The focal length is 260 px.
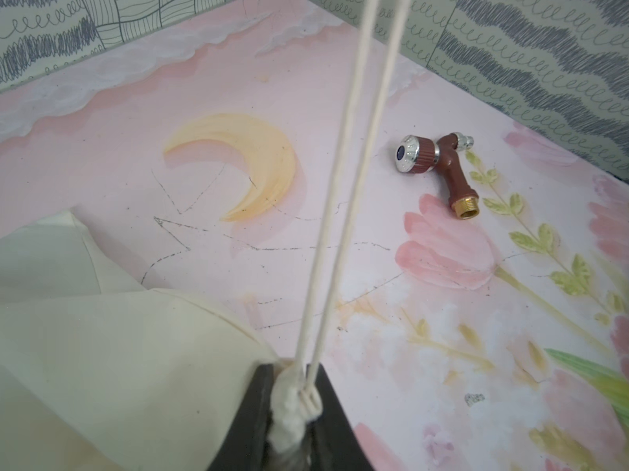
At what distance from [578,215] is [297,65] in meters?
0.403

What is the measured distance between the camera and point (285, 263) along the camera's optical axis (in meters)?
0.252

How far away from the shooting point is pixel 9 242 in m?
0.209

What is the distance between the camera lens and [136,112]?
305mm

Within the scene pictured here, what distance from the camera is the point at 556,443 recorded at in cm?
22.6

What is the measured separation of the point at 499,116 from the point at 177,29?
1.651 feet

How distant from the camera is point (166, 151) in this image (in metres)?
0.286

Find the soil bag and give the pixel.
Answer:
(39, 326)

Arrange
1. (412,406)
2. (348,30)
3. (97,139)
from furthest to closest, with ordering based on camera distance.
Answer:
(348,30) > (97,139) > (412,406)

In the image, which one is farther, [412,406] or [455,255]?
[455,255]

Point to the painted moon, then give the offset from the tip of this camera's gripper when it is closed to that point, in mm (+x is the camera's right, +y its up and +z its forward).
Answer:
(264,163), offset (-50, 127, 205)

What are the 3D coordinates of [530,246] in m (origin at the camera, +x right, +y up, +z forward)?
(0.230, -0.011, 0.310)

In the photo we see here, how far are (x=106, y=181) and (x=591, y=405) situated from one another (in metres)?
0.481

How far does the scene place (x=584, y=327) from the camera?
0.905 ft

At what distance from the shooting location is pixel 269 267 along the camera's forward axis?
248mm

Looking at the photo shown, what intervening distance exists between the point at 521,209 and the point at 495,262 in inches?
3.41

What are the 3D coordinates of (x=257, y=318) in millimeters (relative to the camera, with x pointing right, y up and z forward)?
(-50, -67, 226)

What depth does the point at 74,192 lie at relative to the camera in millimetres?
246

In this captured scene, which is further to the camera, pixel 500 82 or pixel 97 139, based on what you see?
pixel 500 82

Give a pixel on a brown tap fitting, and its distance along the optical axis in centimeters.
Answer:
(444, 163), 31.7 centimeters
